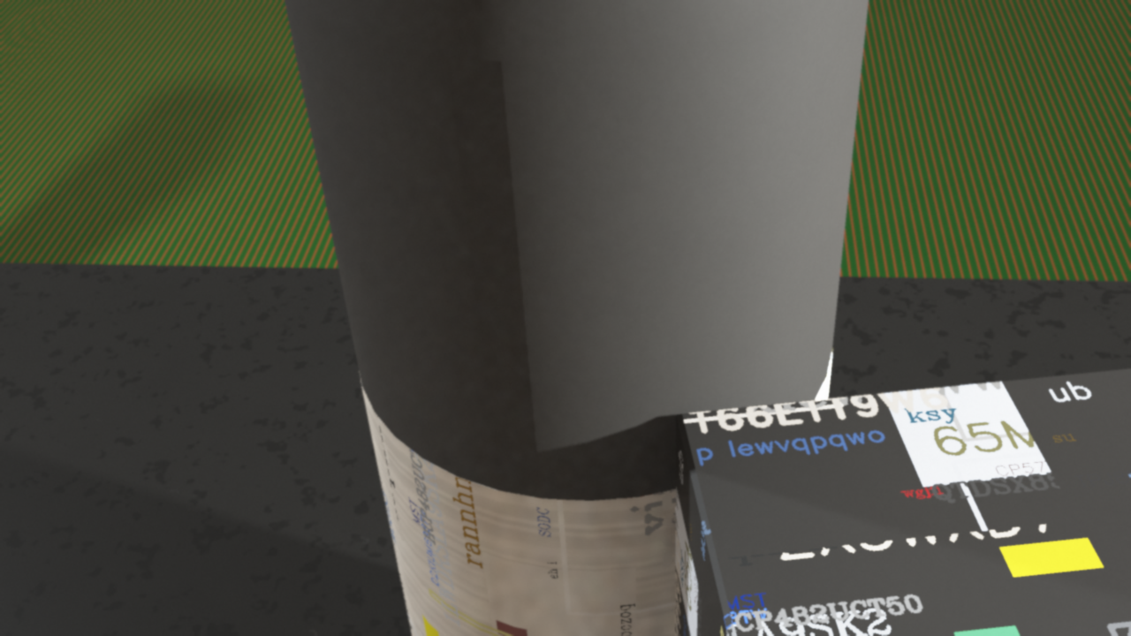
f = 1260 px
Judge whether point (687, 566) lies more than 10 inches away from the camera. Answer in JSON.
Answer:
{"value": false}
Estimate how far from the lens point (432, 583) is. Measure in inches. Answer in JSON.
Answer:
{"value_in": 9.3}
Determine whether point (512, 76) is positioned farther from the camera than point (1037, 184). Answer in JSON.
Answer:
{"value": false}
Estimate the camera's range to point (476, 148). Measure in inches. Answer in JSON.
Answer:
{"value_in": 6.5}
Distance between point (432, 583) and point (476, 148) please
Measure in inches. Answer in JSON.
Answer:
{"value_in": 4.0}
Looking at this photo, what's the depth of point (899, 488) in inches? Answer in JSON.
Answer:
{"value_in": 7.0}
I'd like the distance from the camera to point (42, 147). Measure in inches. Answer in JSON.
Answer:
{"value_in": 87.1}
